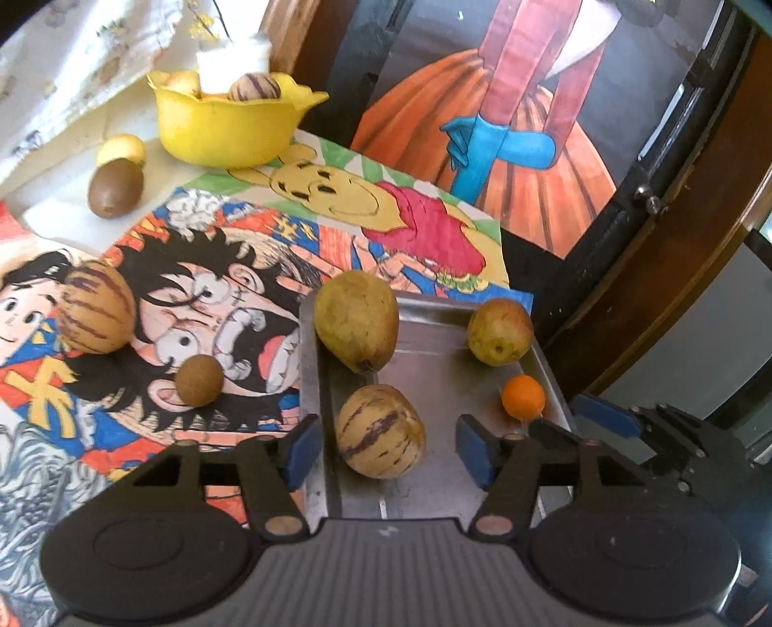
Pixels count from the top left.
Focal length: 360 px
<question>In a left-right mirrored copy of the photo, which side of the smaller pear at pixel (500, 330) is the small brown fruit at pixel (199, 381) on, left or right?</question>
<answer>Right.</answer>
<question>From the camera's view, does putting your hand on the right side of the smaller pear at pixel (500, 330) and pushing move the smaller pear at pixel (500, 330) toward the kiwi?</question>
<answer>Yes.</answer>
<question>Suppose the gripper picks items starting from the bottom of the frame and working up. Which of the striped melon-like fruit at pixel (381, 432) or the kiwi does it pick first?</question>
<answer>The striped melon-like fruit.</answer>
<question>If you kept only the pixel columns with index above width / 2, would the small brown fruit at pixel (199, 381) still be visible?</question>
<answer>No.</answer>
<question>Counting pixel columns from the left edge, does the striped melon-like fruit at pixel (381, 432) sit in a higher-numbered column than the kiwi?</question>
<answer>Yes.</answer>
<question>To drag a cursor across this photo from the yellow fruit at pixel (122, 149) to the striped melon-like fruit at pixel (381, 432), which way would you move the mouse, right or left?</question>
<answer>Right.</answer>
